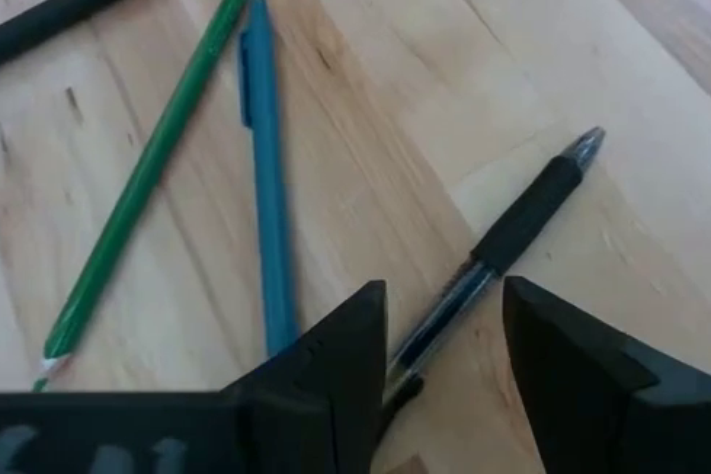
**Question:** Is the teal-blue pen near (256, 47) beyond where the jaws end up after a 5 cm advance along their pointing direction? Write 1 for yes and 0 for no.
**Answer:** 1

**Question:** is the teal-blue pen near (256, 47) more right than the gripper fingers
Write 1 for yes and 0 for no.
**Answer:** 0

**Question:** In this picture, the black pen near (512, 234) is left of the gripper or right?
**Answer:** right

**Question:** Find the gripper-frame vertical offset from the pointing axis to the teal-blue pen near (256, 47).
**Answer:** up 0.055 m

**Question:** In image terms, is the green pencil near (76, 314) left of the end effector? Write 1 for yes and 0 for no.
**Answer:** 1

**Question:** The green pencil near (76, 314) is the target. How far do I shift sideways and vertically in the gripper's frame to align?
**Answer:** left 0.109 m, down 0.022 m

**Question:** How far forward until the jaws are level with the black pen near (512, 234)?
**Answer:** about 0.030 m

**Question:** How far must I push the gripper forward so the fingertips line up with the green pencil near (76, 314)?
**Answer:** about 0.027 m

